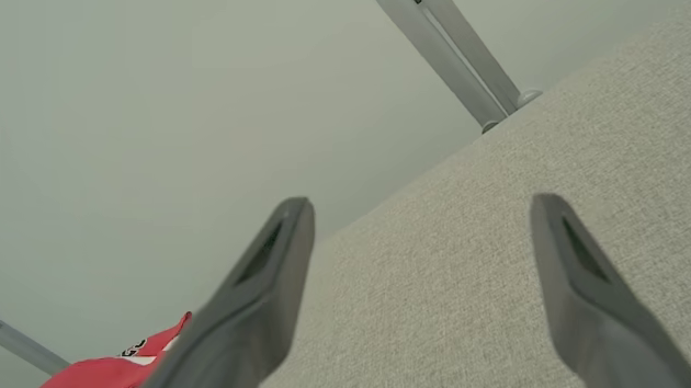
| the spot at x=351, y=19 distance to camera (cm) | 70.6 |
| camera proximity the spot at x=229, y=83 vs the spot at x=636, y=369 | spot at x=636, y=369 |
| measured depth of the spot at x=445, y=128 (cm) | 77.6 |
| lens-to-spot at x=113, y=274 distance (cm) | 101.4 |
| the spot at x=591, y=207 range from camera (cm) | 28.7 |
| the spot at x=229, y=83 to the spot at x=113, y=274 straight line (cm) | 45.5 |
